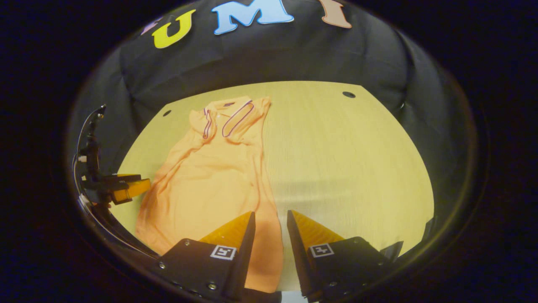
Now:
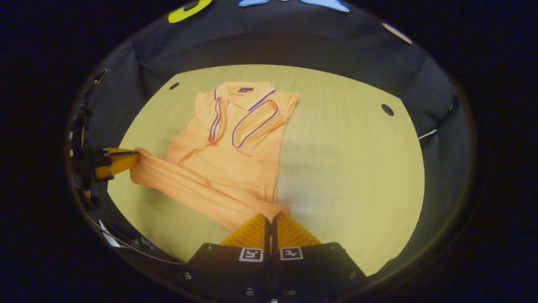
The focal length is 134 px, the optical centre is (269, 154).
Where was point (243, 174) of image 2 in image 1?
[235, 156]
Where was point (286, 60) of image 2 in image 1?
[257, 78]
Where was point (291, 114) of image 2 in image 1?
[267, 112]
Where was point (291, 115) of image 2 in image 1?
[266, 112]
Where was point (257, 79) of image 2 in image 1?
[236, 95]
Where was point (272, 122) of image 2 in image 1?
[251, 115]
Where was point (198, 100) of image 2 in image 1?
[191, 115]
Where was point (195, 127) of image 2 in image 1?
[191, 135]
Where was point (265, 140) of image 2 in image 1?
[248, 130]
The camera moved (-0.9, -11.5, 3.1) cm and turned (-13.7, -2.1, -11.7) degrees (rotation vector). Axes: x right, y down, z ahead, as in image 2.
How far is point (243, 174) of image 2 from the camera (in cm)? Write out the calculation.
Same point in image 1: (235, 156)
Lens distortion: small
With the camera's turn undone = (235, 156) rotated by (13.7, 2.1, 11.7) degrees = (243, 117)
Shift in y = 117 − 174 = -57 px
Pixels from centre = 117 − 154 = -37 px
Depth = (focal length × move down − pixels from centre × move ahead) / shift = (134 × (-11.5) − (-37) × 3.1) / (-57) = (-1541 − (-114.7)) / (-57) = -1426.3 / (-57) = 25.0 cm
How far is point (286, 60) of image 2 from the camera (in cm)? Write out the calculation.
Same point in image 1: (257, 78)
Lens distortion: too large to triangulate
Depth by eye ≈ 41.1 cm
